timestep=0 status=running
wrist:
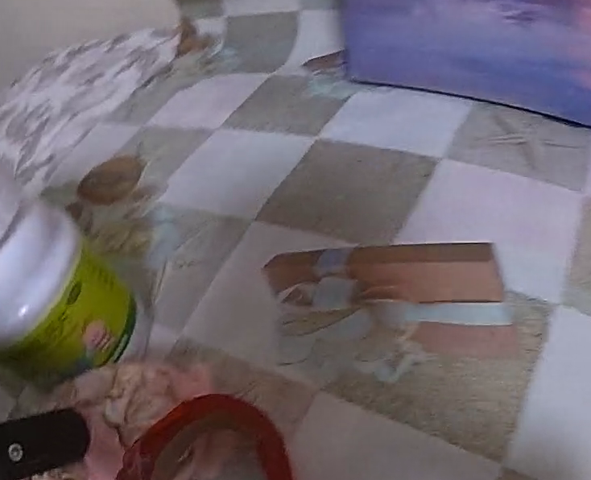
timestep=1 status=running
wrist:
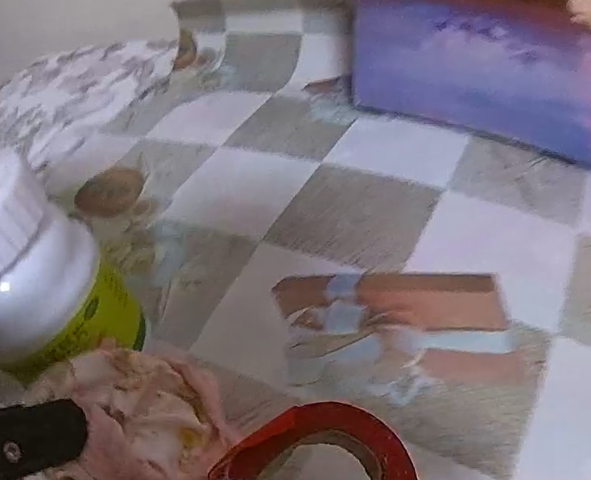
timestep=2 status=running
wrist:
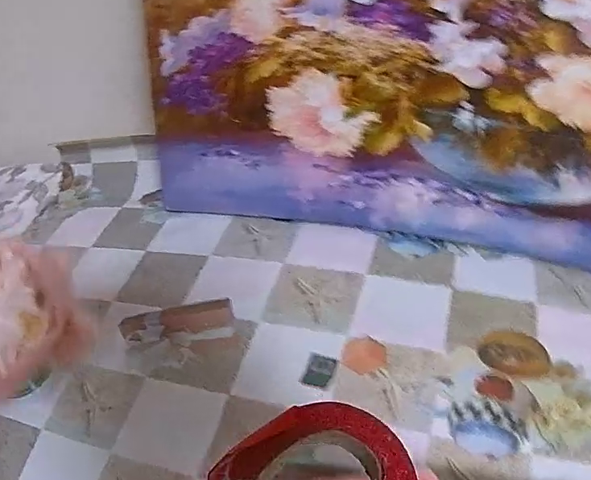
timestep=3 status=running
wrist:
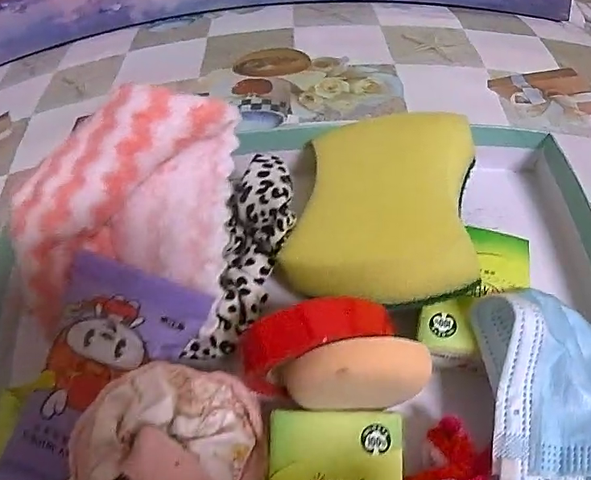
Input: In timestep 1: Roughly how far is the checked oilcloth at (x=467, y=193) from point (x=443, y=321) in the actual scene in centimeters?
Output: 7.7 cm
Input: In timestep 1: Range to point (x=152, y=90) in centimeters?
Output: 37.9 cm
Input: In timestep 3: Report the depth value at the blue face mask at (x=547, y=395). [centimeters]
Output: 15.7 cm
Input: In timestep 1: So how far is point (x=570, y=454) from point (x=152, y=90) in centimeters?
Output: 37.2 cm
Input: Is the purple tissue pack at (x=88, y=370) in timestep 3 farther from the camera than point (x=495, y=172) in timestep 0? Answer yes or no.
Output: no
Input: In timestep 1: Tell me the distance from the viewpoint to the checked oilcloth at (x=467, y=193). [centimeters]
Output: 23.3 cm
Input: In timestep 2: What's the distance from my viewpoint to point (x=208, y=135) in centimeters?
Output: 43.5 cm
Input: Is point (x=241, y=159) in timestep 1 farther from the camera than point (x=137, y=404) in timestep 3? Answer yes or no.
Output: yes
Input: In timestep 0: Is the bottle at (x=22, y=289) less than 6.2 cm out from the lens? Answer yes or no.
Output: no
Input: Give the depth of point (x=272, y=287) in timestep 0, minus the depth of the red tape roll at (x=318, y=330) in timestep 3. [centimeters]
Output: 4.5 cm
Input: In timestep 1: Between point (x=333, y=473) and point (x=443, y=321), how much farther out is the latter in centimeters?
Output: 3.3 cm
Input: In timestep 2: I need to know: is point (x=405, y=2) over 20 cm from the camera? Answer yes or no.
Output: yes
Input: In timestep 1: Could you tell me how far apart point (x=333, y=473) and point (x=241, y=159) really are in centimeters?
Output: 18.7 cm
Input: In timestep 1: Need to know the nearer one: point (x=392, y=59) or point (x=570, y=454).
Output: point (x=570, y=454)
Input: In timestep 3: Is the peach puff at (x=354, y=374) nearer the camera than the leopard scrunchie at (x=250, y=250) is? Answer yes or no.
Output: yes
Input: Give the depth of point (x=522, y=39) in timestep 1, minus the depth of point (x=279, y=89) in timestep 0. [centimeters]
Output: -8.2 cm
